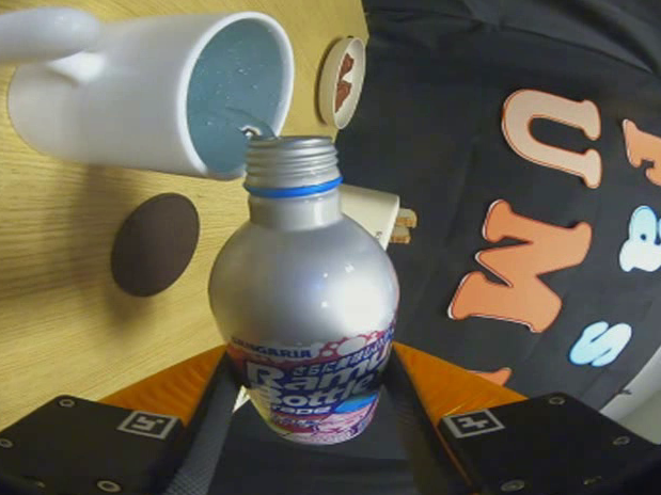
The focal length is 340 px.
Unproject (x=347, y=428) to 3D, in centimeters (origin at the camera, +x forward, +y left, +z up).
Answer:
(14.0, -1.0, -9.8)

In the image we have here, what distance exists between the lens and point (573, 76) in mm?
680

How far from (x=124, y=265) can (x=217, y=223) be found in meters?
0.139

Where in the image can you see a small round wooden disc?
[342, 81]

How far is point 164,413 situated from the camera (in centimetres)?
8.4

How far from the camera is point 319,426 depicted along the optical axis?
0.426 ft

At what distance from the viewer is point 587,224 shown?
71.8 centimetres

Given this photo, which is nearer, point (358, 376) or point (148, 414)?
point (148, 414)

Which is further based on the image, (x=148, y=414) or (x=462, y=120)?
(x=462, y=120)

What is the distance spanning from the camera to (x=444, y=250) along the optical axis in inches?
31.31

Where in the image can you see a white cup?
[113,105]

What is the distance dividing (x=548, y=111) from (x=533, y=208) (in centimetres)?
30.6

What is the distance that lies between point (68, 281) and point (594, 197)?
104.8 cm

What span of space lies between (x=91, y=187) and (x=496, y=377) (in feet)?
3.052

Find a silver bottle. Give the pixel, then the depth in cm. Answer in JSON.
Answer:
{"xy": [304, 287], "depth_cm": 9.7}

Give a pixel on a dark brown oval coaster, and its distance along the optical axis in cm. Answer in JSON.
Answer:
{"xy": [155, 243], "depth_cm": 25.6}

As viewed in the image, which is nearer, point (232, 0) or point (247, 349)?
point (247, 349)

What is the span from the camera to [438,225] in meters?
0.798

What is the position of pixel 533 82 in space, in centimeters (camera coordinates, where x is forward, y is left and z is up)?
(71.4, -57.6, 49.6)

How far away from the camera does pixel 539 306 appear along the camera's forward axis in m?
0.746

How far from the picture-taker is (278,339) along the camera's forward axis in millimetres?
100
